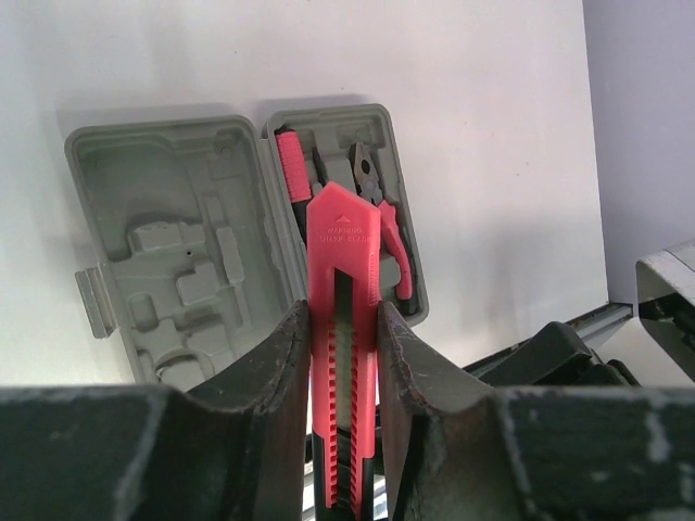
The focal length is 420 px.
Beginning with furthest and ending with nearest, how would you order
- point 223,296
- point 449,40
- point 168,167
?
point 449,40, point 223,296, point 168,167

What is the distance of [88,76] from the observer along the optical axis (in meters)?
0.27

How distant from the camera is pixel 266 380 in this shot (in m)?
0.08

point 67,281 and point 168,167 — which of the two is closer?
point 67,281

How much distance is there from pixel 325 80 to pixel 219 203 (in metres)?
0.15

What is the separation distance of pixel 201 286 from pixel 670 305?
261 millimetres

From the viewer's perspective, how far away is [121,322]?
0.27m

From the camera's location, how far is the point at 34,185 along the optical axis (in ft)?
0.83

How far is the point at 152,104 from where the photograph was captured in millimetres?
289

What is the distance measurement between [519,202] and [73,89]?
46.2 cm

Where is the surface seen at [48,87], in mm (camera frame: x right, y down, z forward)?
(-186, -107, 256)

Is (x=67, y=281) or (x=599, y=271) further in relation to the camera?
(x=599, y=271)

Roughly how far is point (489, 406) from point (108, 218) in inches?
11.34

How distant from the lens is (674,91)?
578 millimetres

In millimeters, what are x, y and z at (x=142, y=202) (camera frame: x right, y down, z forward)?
(-138, -39, 279)

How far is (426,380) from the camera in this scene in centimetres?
8.1

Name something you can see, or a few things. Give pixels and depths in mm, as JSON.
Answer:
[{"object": "flat red plastic cutter", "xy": [342, 232], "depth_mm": 131}, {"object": "open grey plastic case", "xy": [164, 127], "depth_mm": 275}]

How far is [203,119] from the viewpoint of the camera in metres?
0.29
